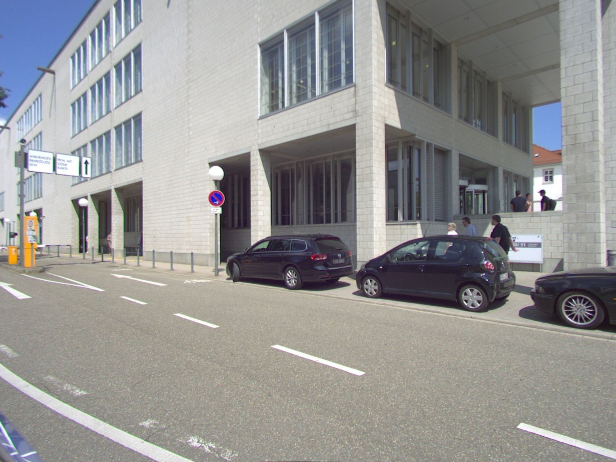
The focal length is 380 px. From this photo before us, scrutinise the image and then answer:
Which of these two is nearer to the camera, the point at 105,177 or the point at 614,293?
the point at 614,293

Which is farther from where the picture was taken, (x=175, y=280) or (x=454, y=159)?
(x=454, y=159)

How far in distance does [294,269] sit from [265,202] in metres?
5.58

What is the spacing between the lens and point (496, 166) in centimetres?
1932

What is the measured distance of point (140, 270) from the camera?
718 inches

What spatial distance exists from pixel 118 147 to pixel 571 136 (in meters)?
26.9

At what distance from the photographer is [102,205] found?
3604 cm

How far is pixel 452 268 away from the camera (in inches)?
302

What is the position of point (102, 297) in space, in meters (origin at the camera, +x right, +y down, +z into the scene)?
(-5.16, 1.62, 9.58)

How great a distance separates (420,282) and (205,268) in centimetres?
1208

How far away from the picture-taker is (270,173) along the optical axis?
1576 cm

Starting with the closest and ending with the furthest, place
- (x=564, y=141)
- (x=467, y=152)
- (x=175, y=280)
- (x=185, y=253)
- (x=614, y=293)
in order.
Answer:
(x=614, y=293)
(x=564, y=141)
(x=175, y=280)
(x=467, y=152)
(x=185, y=253)

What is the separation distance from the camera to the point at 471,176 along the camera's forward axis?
20188mm

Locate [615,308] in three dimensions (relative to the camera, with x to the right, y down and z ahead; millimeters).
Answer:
(4662, 1136, 5902)

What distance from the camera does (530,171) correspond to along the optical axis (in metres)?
23.3

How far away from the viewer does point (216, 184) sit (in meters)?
18.3

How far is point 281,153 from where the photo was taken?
15.8m

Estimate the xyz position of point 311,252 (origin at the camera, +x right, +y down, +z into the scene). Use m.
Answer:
(0.10, 0.56, 10.44)

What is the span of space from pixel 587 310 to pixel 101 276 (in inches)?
611

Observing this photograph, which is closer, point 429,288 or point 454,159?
point 429,288

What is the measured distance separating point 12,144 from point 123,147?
4460 centimetres

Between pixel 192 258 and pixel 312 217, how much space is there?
20.9 ft

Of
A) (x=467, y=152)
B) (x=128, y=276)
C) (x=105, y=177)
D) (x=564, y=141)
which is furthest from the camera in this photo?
(x=105, y=177)
